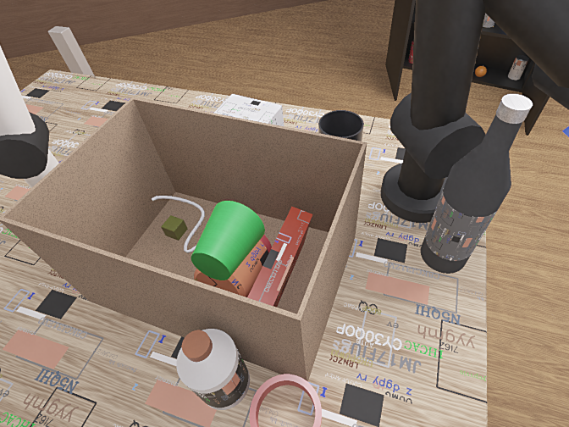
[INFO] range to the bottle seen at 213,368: 403 millimeters
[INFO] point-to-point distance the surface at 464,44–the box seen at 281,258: 356 millimeters
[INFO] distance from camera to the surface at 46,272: 653 millimeters
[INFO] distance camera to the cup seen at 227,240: 444 millimeters
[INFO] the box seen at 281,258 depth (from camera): 519 millimeters
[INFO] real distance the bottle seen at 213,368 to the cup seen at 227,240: 145 millimeters
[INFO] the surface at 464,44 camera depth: 419 millimeters
